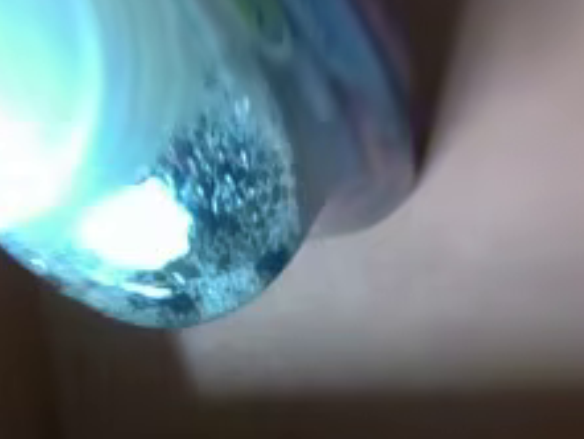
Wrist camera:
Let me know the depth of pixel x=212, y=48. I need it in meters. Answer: ~0.131 m
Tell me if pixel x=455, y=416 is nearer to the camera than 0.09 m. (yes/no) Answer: no
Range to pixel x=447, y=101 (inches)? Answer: ~8.3 in
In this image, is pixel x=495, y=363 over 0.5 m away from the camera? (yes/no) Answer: no
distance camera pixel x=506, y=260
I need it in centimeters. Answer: ~21.1 cm
